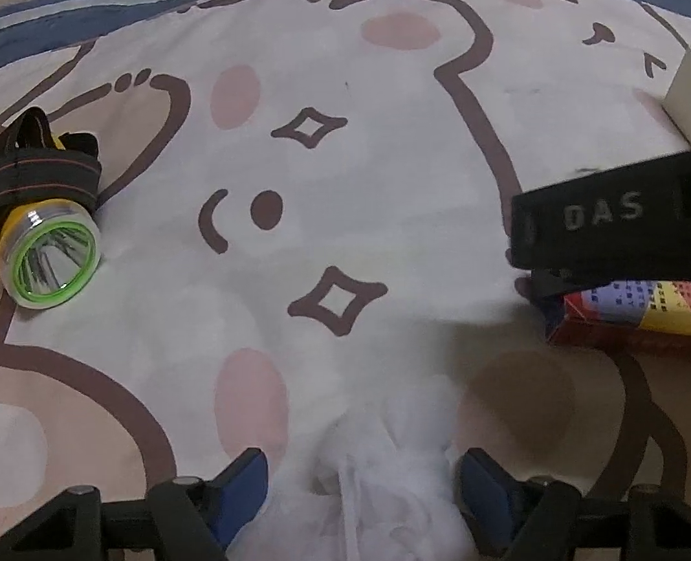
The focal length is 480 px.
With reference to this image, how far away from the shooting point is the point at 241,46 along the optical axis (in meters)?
0.267

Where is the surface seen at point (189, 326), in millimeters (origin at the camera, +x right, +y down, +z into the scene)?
(-62, 17, 185)

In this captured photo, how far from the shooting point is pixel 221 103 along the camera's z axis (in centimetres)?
24.9

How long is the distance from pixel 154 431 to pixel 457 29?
27.3 centimetres

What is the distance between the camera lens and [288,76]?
0.254 metres

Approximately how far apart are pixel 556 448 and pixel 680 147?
209 millimetres

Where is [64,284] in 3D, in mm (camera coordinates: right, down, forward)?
(-128, -2, 194)

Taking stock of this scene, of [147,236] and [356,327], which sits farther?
[147,236]

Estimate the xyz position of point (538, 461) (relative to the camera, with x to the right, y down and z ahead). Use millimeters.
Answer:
(65, 60, 145)

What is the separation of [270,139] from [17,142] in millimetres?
125

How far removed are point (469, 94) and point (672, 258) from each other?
188mm

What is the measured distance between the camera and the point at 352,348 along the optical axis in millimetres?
175

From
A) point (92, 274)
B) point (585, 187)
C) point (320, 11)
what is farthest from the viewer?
point (320, 11)

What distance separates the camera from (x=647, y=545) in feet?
0.199

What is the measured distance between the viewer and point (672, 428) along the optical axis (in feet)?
0.481

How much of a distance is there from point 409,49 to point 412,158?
8.6cm

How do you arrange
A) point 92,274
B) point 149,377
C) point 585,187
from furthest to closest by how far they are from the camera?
point 92,274
point 149,377
point 585,187

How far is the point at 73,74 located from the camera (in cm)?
27.8

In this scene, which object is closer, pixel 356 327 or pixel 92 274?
pixel 356 327

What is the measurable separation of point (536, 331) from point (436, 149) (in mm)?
101

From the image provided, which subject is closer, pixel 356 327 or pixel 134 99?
pixel 356 327

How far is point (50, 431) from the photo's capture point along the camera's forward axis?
160 mm

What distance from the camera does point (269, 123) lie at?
23.9 centimetres
